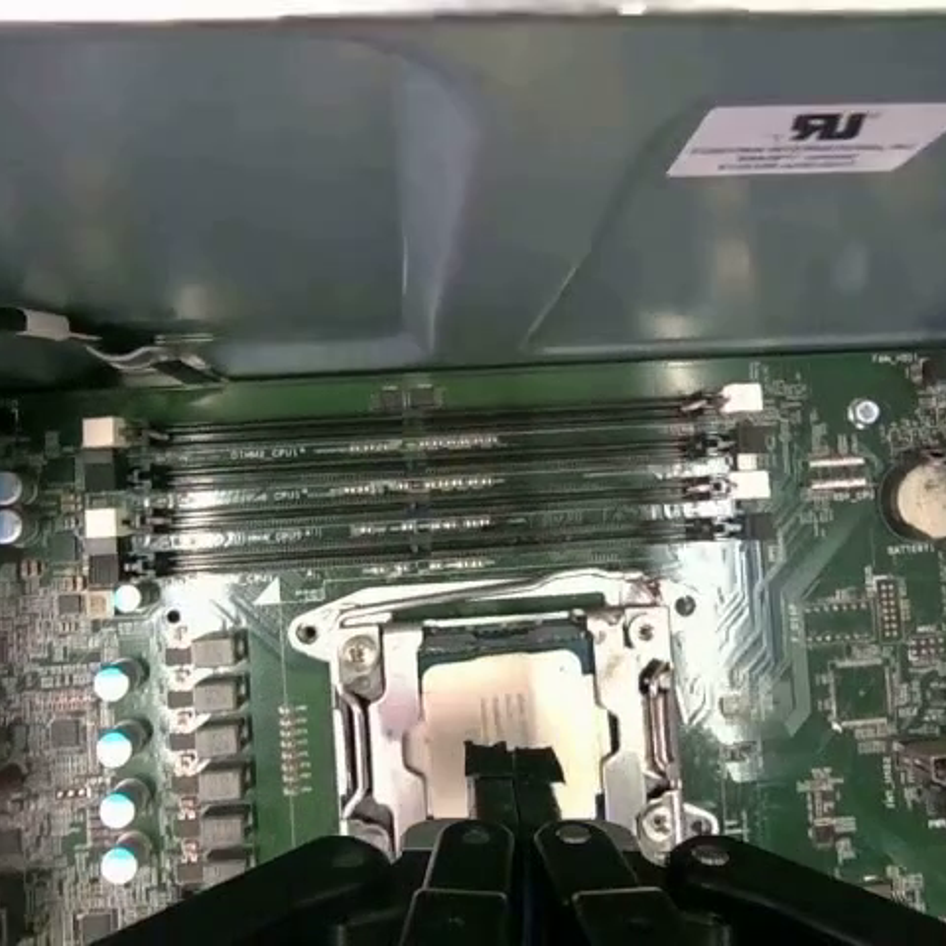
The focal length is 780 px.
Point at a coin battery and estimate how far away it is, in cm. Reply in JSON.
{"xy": [923, 497], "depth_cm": 20.0}
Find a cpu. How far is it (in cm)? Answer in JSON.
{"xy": [497, 700], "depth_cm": 18.7}
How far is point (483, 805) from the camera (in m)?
0.135
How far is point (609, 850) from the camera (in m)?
0.111
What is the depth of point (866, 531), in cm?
20.5
